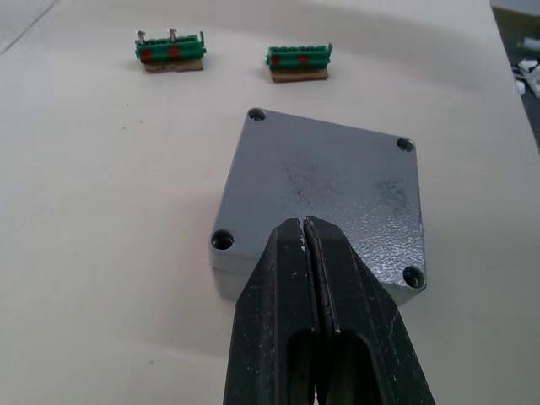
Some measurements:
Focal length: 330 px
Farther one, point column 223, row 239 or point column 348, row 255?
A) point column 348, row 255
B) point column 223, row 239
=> B
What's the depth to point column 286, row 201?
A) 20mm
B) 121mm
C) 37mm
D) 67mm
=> B
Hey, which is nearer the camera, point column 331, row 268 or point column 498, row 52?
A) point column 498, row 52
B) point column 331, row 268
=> B
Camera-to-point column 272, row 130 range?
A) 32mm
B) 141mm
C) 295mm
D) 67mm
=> B
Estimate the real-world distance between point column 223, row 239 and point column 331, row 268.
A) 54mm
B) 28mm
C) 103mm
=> A
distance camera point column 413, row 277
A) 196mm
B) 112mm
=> B
